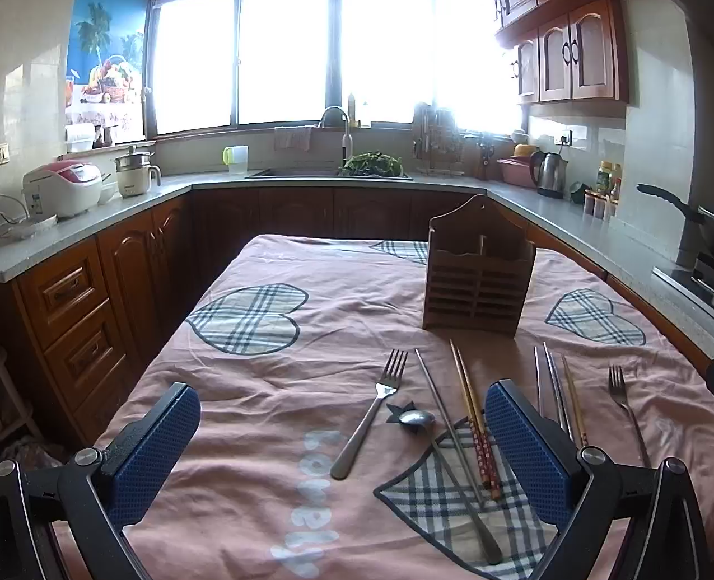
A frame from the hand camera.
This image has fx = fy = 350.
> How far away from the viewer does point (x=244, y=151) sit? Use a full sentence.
The camera is separated from point (x=244, y=151) by 69.5 inches.
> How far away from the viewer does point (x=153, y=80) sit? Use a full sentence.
The camera is separated from point (x=153, y=80) by 72.1 inches.
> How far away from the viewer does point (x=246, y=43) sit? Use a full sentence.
The camera is separated from point (x=246, y=43) by 71.2 inches.
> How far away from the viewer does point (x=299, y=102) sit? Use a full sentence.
The camera is separated from point (x=299, y=102) by 78.8 inches.
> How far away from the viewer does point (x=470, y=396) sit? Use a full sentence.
The camera is separated from point (x=470, y=396) by 13.7 inches.
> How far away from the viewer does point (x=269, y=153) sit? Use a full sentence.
The camera is separated from point (x=269, y=153) by 76.3 inches.
